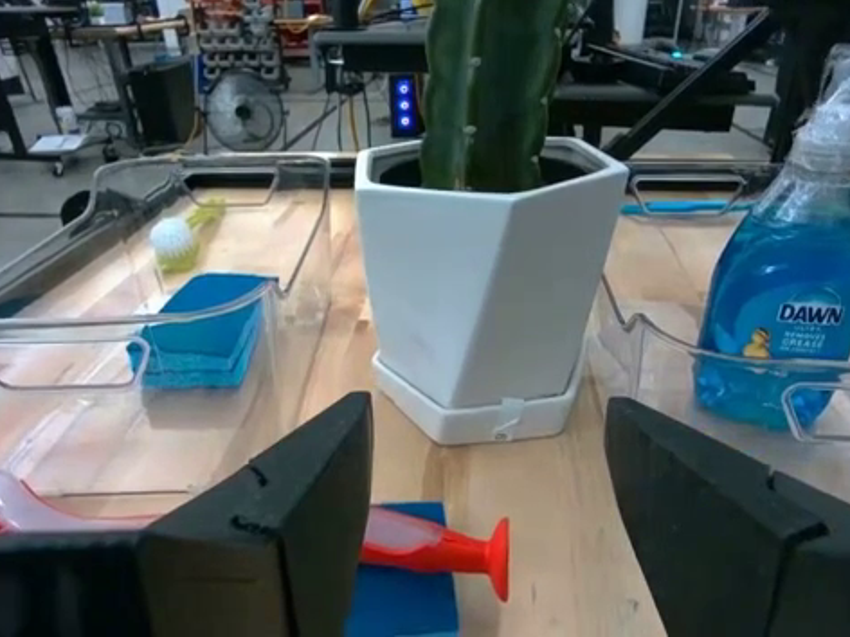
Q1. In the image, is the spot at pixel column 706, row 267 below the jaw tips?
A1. no

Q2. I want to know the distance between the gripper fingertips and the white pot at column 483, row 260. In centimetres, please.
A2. 16.2

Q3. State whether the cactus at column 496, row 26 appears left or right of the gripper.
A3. right

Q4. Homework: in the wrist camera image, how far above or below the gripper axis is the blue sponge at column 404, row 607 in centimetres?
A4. 12.7 down

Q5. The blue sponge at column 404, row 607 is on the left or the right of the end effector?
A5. left

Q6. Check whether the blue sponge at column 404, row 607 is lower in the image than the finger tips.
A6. yes

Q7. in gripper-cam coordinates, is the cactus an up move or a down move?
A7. up

